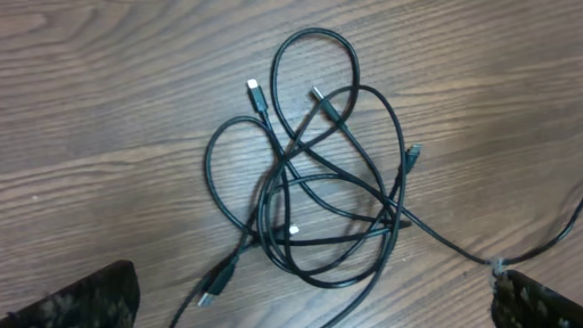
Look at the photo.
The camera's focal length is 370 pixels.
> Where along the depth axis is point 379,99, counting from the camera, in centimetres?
35.5 cm, roughly.
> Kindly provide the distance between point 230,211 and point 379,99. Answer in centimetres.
Somewhere around 17.5 cm.
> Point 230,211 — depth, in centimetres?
I'd estimate 33.0 cm.
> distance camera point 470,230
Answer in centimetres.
Somewhere near 36.9 cm.
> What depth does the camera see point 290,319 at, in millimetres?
Approximately 334 mm.
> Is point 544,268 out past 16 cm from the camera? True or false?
true
